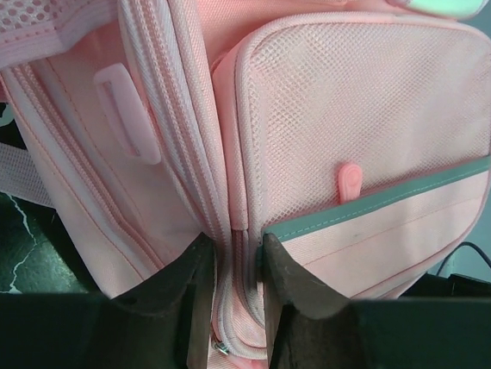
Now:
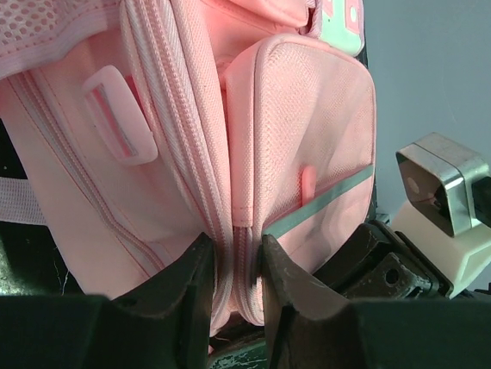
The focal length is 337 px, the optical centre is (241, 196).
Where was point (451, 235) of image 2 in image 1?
out of view
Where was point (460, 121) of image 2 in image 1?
out of view
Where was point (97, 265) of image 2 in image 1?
hidden
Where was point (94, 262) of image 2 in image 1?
hidden
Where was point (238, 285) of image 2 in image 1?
moved
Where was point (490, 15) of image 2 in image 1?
out of view
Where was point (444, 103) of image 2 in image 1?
out of view
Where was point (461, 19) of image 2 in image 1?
out of view
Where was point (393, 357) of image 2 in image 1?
on the gripper
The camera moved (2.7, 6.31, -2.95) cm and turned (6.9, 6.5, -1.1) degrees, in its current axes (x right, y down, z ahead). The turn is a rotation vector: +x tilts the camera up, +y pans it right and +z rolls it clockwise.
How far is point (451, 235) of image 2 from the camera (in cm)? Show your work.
Same point in image 1: out of view, so can't triangulate
Depth by eye ≈ 16.7 cm
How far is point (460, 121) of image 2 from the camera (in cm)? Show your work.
Same point in image 1: out of view, so can't triangulate
Depth by eye ≈ 69.3 cm
